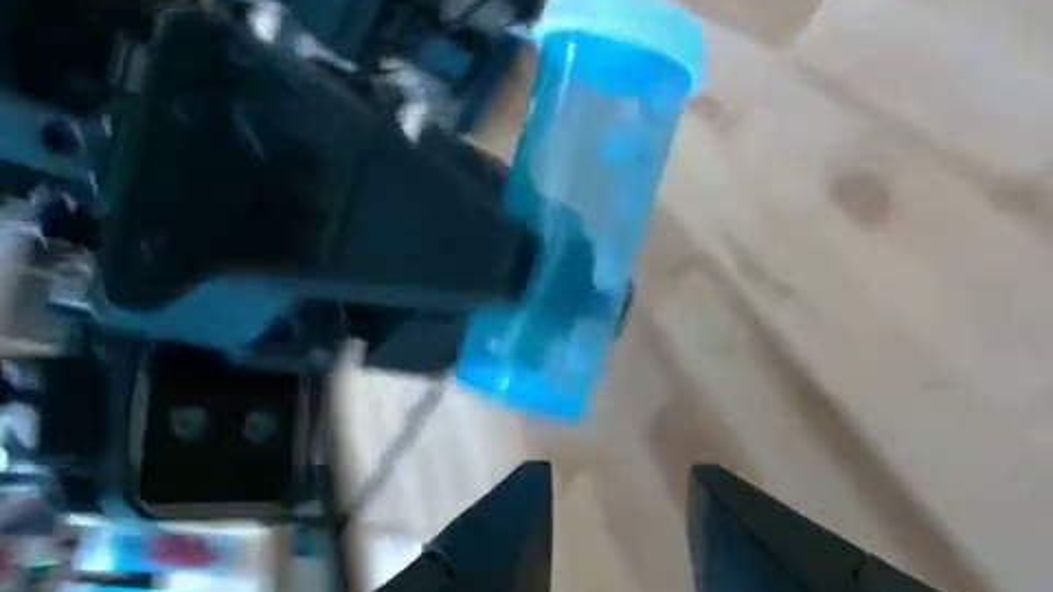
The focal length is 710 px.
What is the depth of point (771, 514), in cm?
8.6
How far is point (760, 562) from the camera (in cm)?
7.6
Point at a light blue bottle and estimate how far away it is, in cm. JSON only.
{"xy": [617, 38], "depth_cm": 11.0}
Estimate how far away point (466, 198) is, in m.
0.113
